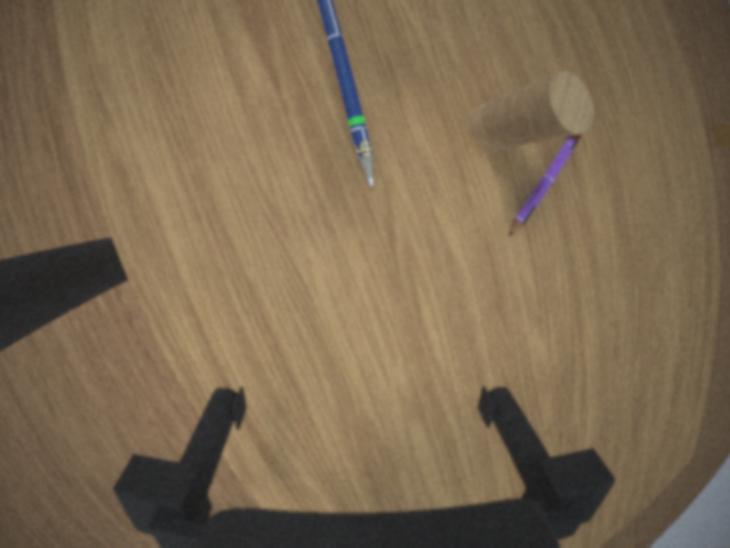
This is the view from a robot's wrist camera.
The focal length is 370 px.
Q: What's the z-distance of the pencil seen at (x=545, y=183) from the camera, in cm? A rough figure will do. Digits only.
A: 21
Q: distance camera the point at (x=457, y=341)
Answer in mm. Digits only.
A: 222
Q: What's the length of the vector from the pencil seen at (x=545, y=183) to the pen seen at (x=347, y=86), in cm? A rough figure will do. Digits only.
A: 13
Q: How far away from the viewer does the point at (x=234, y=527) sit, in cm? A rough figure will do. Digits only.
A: 6
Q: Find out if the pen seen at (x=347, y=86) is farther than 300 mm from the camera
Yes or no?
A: No
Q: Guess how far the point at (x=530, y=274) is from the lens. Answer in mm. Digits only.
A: 229
